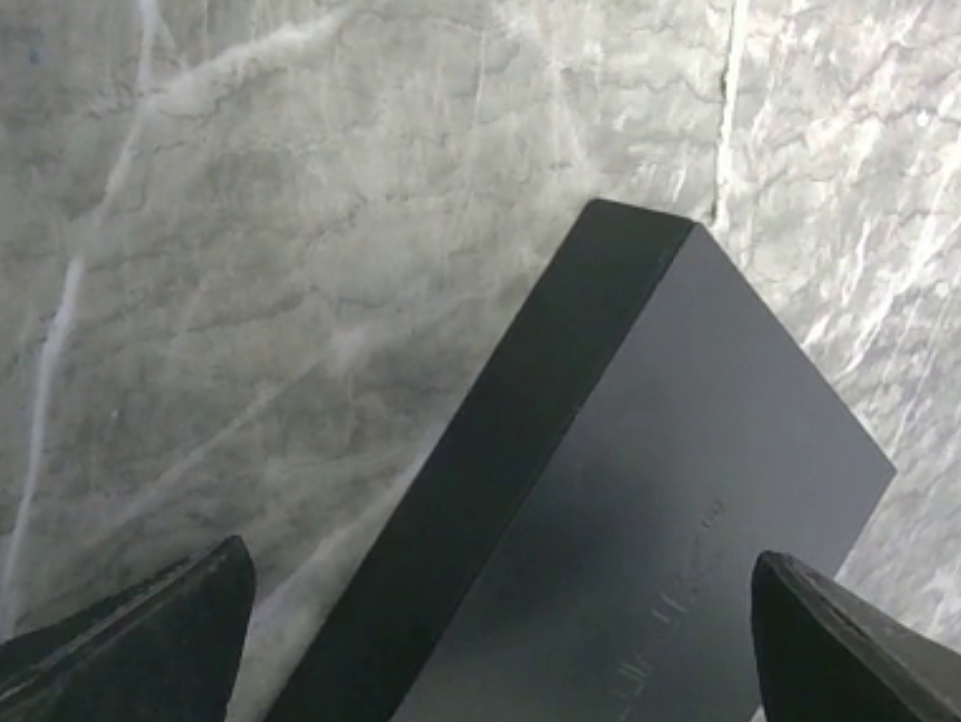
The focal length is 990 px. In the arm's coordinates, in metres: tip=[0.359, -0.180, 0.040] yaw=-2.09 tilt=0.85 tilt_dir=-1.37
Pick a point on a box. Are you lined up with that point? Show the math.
Box: at (563, 672)
Going straight down, the gripper lands at: (467, 551)
Gap right in the picture ≈ 0.018 m
Gap up in the picture ≈ -0.028 m
Picture right, in the arm's axes = (cos(yaw), sin(yaw)) = (cos(-2.09), sin(-2.09)) = (-0.496, -0.868)
Picture up, in the arm's axes = (-sin(yaw), cos(yaw)) = (0.868, -0.496)
Move = gap right × picture right + gap up × picture up = 0.018 × (-0.496, -0.868) + (-0.028) × (0.868, -0.496) = (-0.033, -0.002) m
New position = tip + move = (0.359, -0.180) + (-0.033, -0.002) = (0.326, -0.182) m
Distance to move = √((-0.033)² + (-0.002)²) = 0.033 m
Lined up (within 0.02 m)? 0.033 ≥ 0.02, so no
